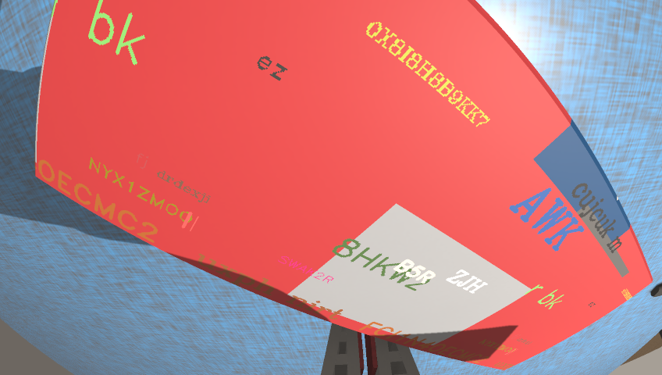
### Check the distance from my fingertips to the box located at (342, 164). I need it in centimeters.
Estimated at 7.3 centimeters.

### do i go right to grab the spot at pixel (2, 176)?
no

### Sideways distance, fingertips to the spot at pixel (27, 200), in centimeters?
18.6 centimeters left, roughly.

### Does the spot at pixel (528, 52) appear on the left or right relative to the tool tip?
That's right.

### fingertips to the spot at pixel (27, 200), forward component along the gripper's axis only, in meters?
Roughly 0.048 meters ahead of the tips.

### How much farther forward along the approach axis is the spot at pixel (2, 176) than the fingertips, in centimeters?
Close to 4.8 centimeters.

